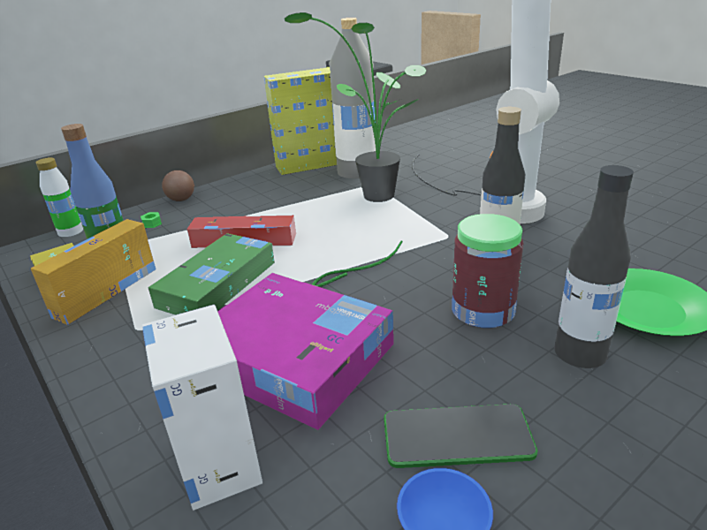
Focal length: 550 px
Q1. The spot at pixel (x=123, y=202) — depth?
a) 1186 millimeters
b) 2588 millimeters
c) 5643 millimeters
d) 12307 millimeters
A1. a)

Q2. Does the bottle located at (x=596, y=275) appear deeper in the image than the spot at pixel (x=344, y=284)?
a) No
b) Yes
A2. a)

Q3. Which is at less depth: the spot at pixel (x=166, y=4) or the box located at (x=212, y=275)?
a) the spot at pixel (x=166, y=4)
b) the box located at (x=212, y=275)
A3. b)

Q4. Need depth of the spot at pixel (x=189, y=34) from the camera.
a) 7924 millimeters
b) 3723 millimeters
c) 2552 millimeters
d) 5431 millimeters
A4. b)

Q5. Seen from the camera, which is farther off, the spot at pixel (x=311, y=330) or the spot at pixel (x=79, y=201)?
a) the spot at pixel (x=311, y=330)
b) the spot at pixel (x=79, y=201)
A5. b)

